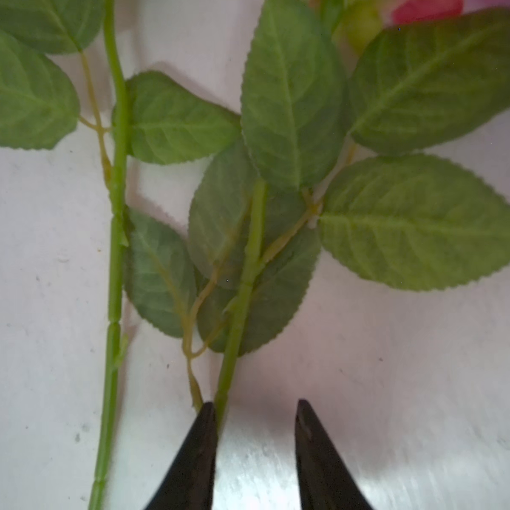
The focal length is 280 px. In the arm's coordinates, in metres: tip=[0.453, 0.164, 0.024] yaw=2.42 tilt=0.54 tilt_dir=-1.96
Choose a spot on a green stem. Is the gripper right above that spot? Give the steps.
Green stem: pixel (259, 192)
Going straight down, the gripper lands at: (252, 401)
Gap right in the picture ≈ 0.004 m
Gap up in the picture ≈ 0.069 m
Picture right, in the arm's axes = (cos(yaw), sin(yaw)) = (cos(2.42), sin(2.42)) = (-0.751, 0.661)
Picture up, in the arm's axes = (-sin(yaw), cos(yaw)) = (-0.661, -0.751)
Move = gap right × picture right + gap up × picture up = 0.004 × (-0.751, 0.661) + 0.069 × (-0.661, -0.751) = (-0.049, -0.049) m
Goal = tip + move = (0.453, 0.164) + (-0.049, -0.049) = (0.404, 0.115) m
Distance to move = √((-0.049)² + (-0.049)²) = 0.069 m
Lined up (within 0.02 m)? 0.069 ≥ 0.02, so no
